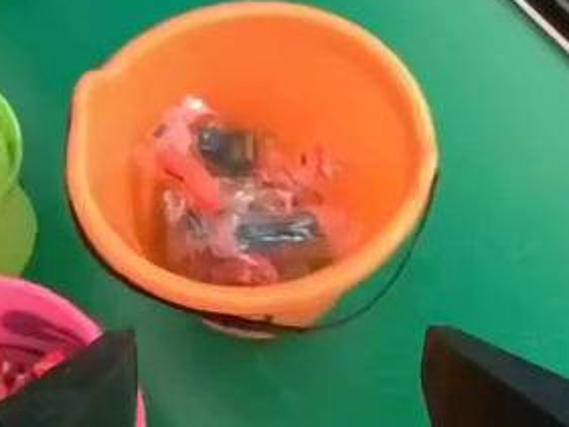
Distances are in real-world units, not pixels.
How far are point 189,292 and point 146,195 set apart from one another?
11.8 cm

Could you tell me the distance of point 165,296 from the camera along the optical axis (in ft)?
0.878

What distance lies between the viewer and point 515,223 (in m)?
0.435

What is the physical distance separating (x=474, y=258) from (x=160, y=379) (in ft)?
0.684

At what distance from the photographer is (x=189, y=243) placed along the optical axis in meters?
0.362

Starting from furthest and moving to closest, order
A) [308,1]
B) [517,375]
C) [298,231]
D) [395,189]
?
[308,1] → [298,231] → [395,189] → [517,375]

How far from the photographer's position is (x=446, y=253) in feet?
1.392

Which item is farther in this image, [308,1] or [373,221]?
[308,1]

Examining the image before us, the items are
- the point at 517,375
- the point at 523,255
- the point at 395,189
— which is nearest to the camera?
the point at 517,375

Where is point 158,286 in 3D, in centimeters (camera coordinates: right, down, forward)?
(-5.2, 3.0, 26.8)

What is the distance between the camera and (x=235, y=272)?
32.7 cm

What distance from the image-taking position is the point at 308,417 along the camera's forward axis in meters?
0.373

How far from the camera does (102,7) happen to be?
0.535 metres

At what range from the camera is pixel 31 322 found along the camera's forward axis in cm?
31.2

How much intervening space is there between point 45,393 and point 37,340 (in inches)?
10.74

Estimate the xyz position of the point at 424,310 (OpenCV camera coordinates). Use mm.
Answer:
(84, 59, 406)

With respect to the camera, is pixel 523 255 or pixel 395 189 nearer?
pixel 395 189

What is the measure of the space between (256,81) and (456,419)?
0.965 ft

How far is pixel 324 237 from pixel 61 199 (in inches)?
8.01

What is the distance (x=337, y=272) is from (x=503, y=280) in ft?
0.608

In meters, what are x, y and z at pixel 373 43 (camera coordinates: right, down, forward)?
(0.042, -0.082, 0.329)

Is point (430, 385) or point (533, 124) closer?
point (430, 385)

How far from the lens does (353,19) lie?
524 millimetres
